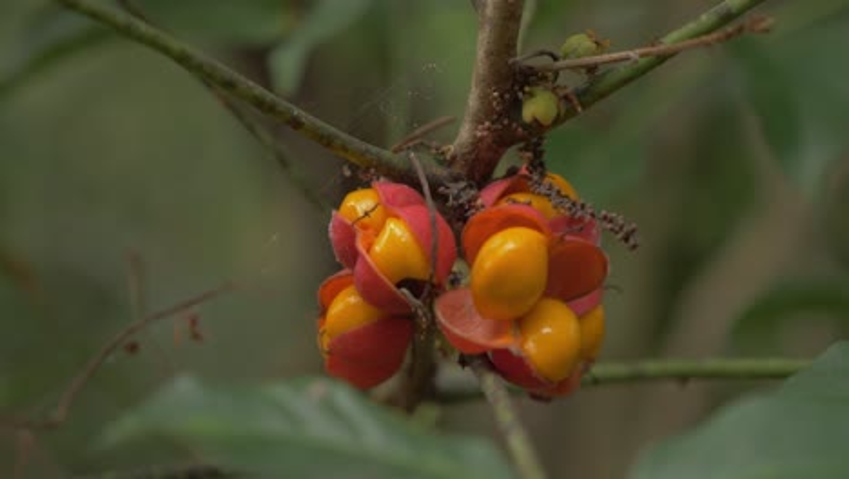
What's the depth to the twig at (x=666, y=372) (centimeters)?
23.1 cm.
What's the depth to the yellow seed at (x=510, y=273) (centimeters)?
18.7 cm.
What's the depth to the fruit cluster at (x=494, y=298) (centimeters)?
18.8 cm.
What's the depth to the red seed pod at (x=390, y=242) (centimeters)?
19.2 cm.
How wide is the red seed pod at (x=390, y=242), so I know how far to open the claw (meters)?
0.013 m.
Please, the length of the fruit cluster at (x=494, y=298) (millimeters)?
29 mm.
